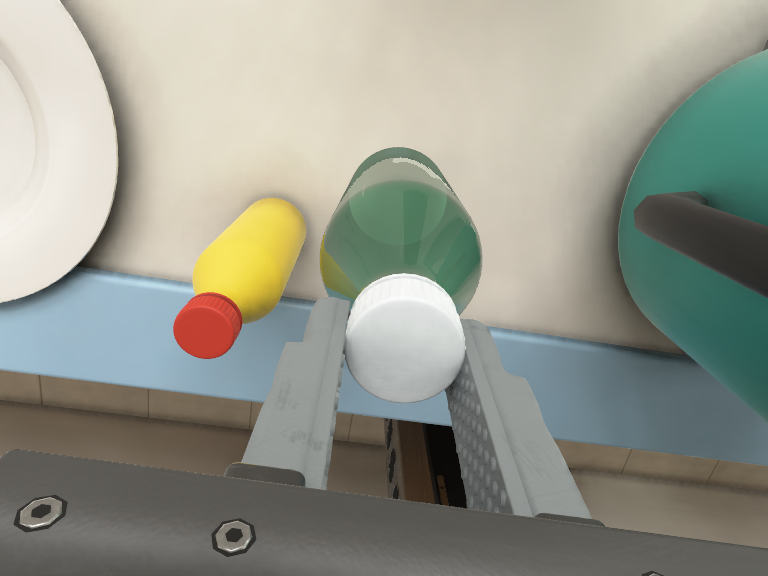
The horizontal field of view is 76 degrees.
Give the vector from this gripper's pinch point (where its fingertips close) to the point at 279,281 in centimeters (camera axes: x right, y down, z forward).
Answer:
(-5.5, -1.8, 8.7)

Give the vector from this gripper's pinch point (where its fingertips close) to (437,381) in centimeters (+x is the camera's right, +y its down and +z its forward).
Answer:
(1.0, 1.0, -2.2)

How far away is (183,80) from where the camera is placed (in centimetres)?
30.3

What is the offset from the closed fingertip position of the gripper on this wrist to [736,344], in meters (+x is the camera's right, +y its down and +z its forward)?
(0.160, 0.011, 0.075)

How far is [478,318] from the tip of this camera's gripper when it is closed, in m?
0.228

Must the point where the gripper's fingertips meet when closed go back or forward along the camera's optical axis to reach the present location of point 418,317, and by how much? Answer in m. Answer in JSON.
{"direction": "back", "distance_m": 0.028}

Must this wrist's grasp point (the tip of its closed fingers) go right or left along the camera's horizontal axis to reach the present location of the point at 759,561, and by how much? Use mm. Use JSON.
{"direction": "right", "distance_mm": 45}

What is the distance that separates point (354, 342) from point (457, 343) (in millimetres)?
27

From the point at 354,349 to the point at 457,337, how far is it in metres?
0.027

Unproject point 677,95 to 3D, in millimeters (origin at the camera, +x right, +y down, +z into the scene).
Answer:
(189, -124, 316)

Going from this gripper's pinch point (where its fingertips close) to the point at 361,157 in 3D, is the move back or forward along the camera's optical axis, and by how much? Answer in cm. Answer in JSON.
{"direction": "forward", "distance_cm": 17.2}

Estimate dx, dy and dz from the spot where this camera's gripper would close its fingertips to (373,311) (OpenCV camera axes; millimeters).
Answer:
(-7, -9, -29)

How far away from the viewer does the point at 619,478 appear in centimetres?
157.3

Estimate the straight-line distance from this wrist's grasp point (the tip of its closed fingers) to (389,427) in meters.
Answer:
0.884

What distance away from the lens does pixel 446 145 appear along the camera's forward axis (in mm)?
322

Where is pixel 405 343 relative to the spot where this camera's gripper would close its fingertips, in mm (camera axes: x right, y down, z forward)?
(1, -1, -26)

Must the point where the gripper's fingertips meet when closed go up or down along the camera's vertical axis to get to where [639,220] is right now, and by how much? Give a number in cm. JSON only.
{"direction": "up", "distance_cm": 4.4}

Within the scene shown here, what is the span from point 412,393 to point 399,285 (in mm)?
29

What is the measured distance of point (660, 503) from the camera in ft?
4.910

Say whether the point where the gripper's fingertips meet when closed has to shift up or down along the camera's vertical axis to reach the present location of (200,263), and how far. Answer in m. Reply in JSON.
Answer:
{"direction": "up", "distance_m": 0.027}
